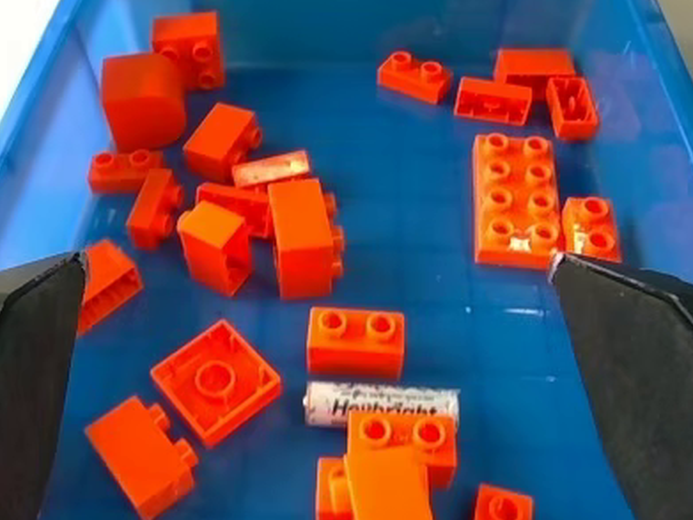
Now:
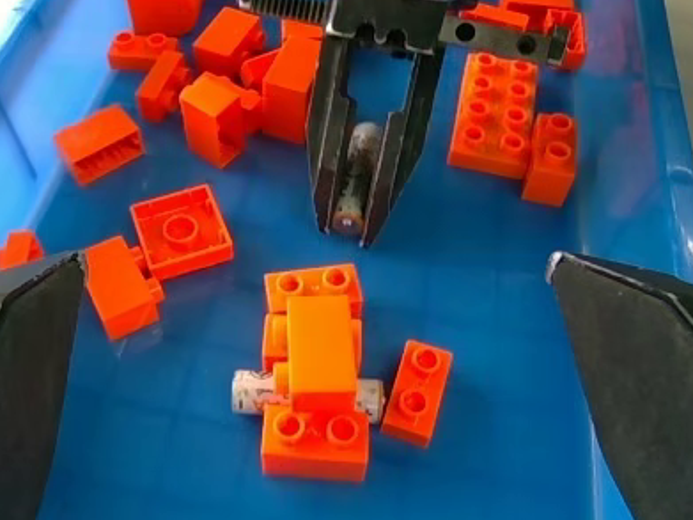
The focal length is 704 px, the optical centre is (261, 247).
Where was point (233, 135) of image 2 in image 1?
[240, 258]
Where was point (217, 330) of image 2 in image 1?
[257, 496]
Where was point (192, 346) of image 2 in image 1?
out of view
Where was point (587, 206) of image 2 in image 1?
hidden
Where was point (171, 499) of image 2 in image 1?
out of view
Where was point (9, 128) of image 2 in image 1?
out of view
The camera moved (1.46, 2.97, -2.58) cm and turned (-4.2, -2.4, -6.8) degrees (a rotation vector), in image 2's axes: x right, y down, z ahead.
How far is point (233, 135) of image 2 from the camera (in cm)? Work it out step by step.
Same point in image 1: (240, 258)
Lens distortion: small
Corrected for the turn = (240, 258) rotated by (4.2, 2.4, 6.8) degrees = (271, 206)
Disparity in y = 206 - 135 = 71 px
Pixels from centre = 206 - 247 = -41 px
Depth = (focal length · move down - pixels from centre · move ahead) / disparity = (704 · 2.97 - (-41) · (-2.58)) / 71 = (2090.88 - 105.78) / 71 = 1985.1 / 71 = 28.0 cm
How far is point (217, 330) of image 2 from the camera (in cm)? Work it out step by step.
Same point in image 1: (257, 496)
Lens distortion: small
Corrected for the turn = (257, 496) rotated by (4.2, 2.4, 6.8) degrees = (260, 439)
Disparity in y = 439 - 330 = 109 px
Pixels from centre = 439 - 247 = 192 px
Depth = (focal length · move down - pixels from centre · move ahead) / disparity = (704 · 2.97 - 192 · (-2.58)) / 109 = (2090.88 - (-495.36)) / 109 = 2586.24 / 109 = 23.7 cm
